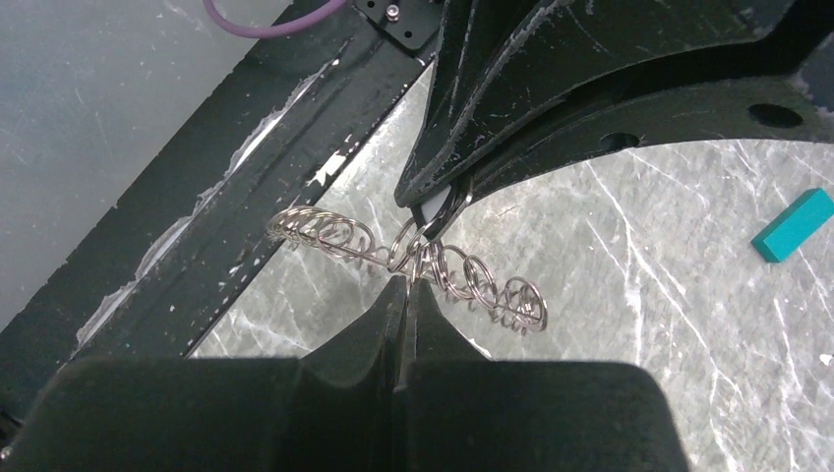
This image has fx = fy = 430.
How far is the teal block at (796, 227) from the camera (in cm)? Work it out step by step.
Physical size ≈ 2.9 cm
Opposite edges: (783, 212), (806, 238)
Size in the image = √((806 - 783)² + (238 - 212)²) = 35 px
Depth = focal length × physical size / size in the image = 430 × 2.9 / 35 = 35.6 cm
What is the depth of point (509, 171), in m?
0.120
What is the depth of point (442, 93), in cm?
14.5
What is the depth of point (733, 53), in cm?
6.8
